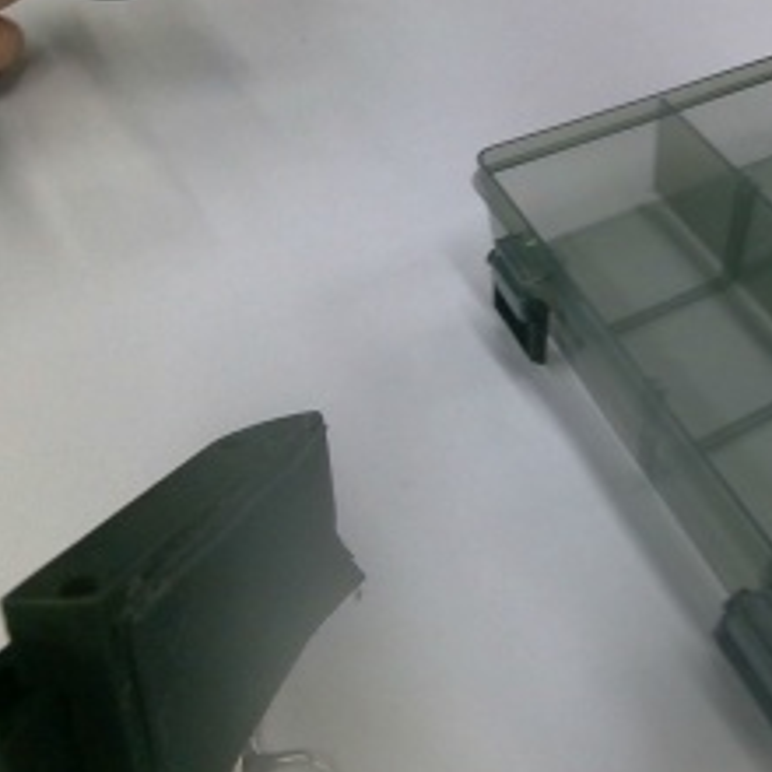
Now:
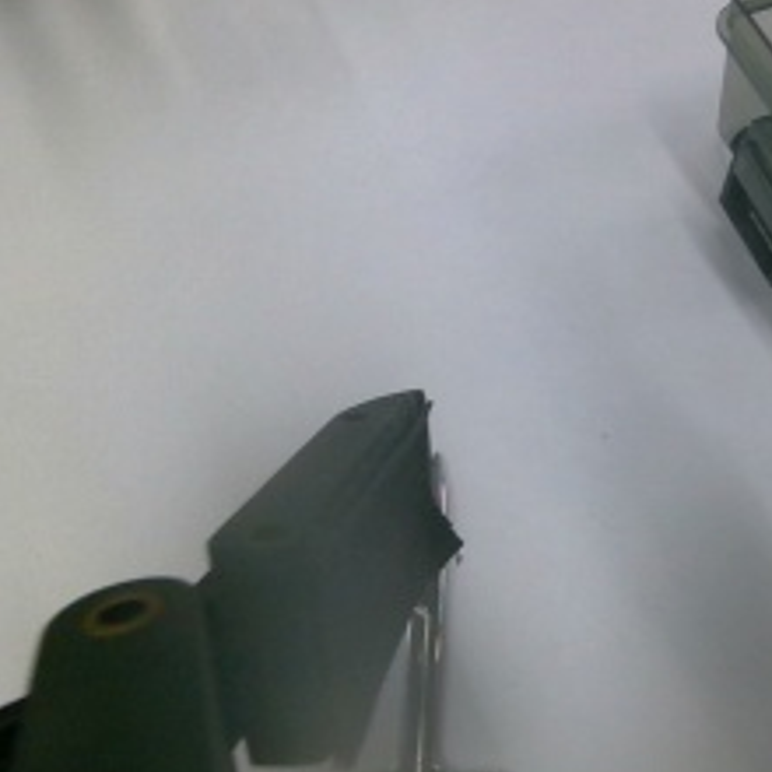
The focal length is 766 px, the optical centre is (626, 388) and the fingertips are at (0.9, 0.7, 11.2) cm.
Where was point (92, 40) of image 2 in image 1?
[0, 230]
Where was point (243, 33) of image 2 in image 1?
[127, 217]
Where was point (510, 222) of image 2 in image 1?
[334, 336]
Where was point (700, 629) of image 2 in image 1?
[476, 618]
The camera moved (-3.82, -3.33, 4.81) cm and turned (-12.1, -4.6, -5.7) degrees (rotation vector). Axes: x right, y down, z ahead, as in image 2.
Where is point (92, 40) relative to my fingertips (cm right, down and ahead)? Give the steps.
Same point in image 1: (0, 230)
Lens distortion: small
With the camera's turn undone = (0, 230) rotated by (12.1, 4.6, 5.7) degrees = (81, 5)
Shift in y = 5 − 40 = -35 px
Pixels from centre = 5 − 388 = -383 px
Depth = (focal length × move down − pixels from centre × move ahead) ÷ shift = (766 × (-3.33) − (-383) × 4.81) ÷ (-35) = (-2550.78 − (-1842.23)) ÷ (-35) = -708.55 ÷ (-35) = 20.2 cm
Right of the camera ≈ -14.2 cm
Down from the camera ≈ -9.3 cm
Offset = (right, down, depth) − fingertips = (-14.2, -9.3, 20.2) − (0.9, 0.7, 11.2) = (-15.1, -10.0, 9.0) cm
Between the fingers? no
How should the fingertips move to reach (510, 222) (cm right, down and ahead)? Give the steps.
Same point in image 1: (334, 336)
Lens distortion: small
With the camera's turn undone = (334, 336) rotated by (12.1, 4.6, 5.7) degrees = (407, 146)
Shift in x = 407 − 510 = -103 px
Pixels from centre = 407 − 626 = -219 px
Depth = (focal length × move right − pixels from centre × move ahead) ÷ shift = (766 × (-3.82) − (-219) × 4.81) ÷ (-103) = (-2926.12 − (-1053.39)) ÷ (-103) = -1872.73 ÷ (-103) = 18.2 cm
Right of the camera = (x − centre x) × depth ÷ focal length = (510 − 626) × 18.2 ÷ 766 = -2.8 cm
Down from the camera = (y − centre y) × depth ÷ focal length = (222 − 388) × 18.2 ÷ 766 = -3.9 cm
Offset = (right, down, depth) − fingertips = (-2.8, -3.9, 18.2) − (0.9, 0.7, 11.2) = (-3.7, -4.6, 7.0) cm
Between the fingers? no
